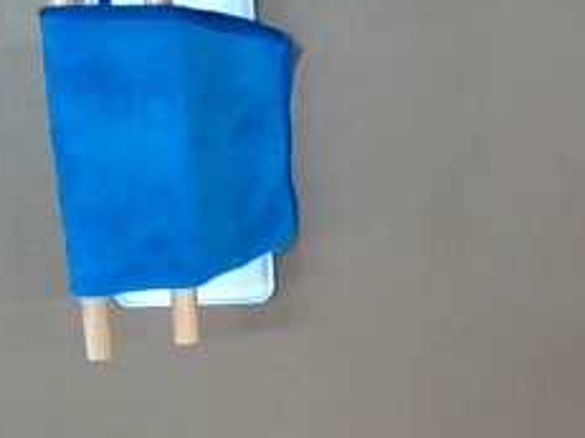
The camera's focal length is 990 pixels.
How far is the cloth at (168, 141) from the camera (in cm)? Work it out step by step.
True span ≈ 14.9 cm
Endpoints: (166, 6), (171, 287)
Apparent span = √((171 - 166)² + (287 - 6)²) = 281 px
Depth = focal length · true span / apparent span = 990 · 14.9 / 281 = 52.5 cm
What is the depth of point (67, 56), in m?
0.497
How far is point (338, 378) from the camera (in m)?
0.657
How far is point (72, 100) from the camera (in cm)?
50.3
